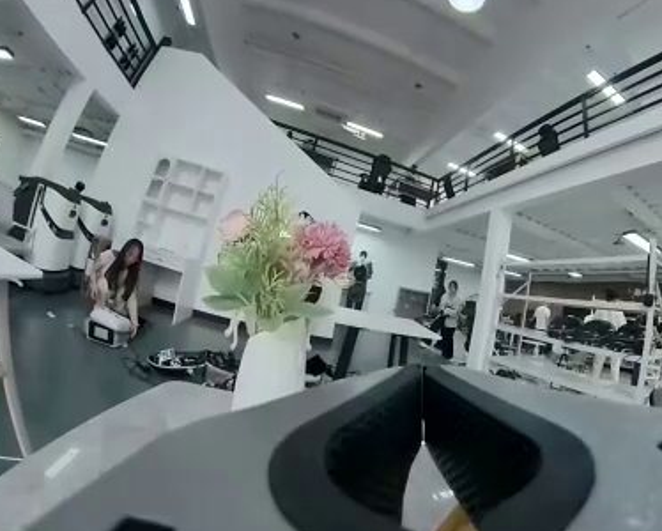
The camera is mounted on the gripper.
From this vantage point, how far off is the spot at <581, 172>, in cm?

179.2 cm

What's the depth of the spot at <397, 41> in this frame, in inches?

173.1 in

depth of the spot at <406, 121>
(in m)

6.656 m

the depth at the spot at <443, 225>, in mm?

4662 mm

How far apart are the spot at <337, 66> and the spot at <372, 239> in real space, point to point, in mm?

4333 mm

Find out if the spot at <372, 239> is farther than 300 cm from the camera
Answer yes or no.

yes

